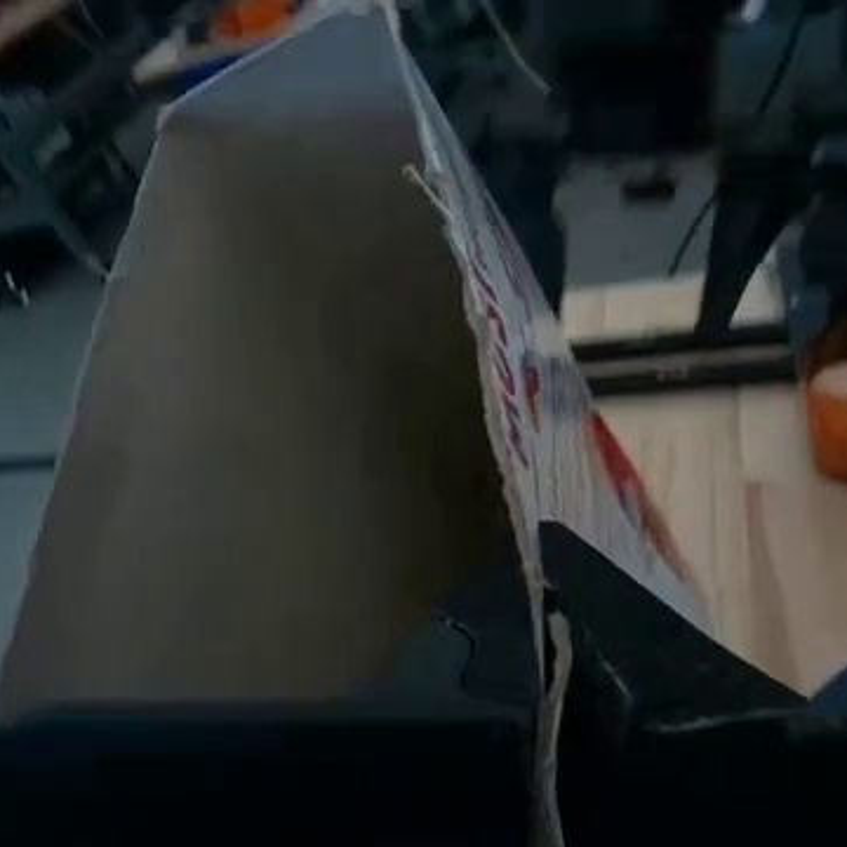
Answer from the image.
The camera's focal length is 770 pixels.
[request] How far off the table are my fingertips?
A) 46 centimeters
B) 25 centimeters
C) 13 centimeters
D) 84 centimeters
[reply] A) 46 centimeters
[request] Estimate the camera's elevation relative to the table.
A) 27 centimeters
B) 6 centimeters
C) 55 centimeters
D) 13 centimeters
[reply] C) 55 centimeters
